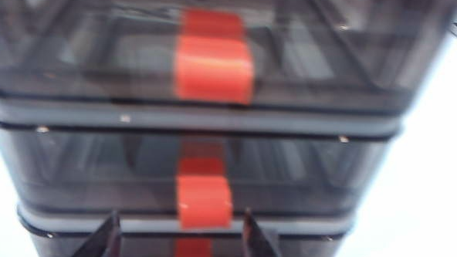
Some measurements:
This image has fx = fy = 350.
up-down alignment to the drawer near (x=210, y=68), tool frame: 44 millimeters up
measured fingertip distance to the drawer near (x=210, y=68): 46 millimeters
